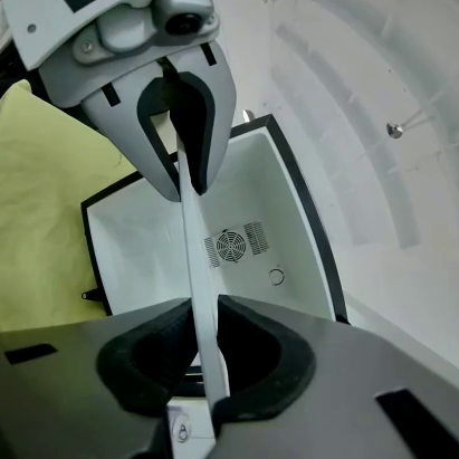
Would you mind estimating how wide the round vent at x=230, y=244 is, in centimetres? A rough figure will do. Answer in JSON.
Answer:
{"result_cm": 8}
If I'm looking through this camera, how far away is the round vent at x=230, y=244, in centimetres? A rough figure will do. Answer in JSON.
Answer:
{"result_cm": 47}
